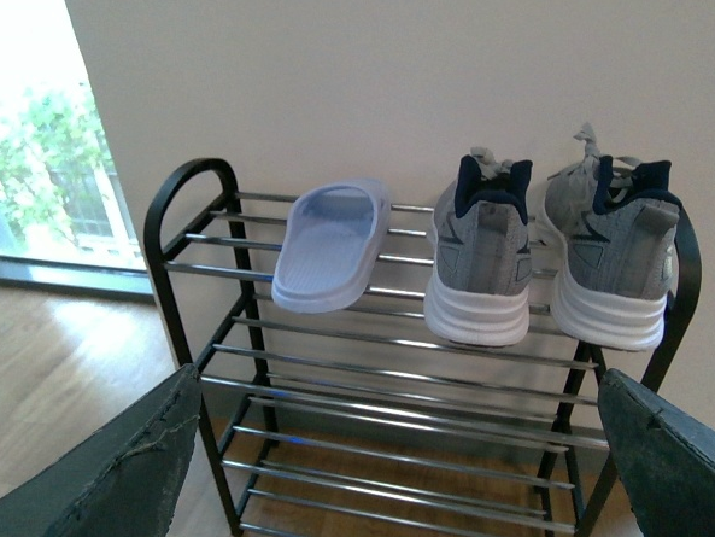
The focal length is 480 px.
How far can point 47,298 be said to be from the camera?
137.8 cm

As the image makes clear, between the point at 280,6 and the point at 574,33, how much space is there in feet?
1.052

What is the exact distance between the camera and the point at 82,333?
1247mm

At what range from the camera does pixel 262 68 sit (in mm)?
582

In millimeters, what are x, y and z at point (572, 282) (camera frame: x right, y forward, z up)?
(175, 389, -12)

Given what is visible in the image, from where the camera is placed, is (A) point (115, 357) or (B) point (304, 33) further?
(A) point (115, 357)

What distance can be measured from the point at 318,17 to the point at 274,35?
0.190ft

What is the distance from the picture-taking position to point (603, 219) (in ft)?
1.194

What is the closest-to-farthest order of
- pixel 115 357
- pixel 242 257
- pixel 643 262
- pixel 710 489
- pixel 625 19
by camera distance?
pixel 710 489 < pixel 643 262 < pixel 625 19 < pixel 242 257 < pixel 115 357

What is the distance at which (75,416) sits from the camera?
3.308 ft

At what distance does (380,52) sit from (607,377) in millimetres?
522

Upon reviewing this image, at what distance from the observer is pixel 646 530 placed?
0.084 metres

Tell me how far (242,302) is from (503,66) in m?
0.478

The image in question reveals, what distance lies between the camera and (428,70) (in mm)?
545

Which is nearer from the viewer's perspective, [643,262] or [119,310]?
[643,262]

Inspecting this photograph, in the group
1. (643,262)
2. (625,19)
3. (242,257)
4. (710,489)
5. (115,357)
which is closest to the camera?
(710,489)

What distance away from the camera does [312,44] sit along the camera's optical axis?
0.556 metres

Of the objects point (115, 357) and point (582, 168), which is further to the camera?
point (115, 357)

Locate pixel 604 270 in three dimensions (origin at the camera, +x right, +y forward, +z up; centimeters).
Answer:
(18.4, 35.5, -0.2)

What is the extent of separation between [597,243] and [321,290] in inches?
8.75

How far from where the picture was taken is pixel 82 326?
127.2cm

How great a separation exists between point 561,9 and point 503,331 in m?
0.353

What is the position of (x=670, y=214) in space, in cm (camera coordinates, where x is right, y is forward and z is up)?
(20.9, 31.7, 3.6)
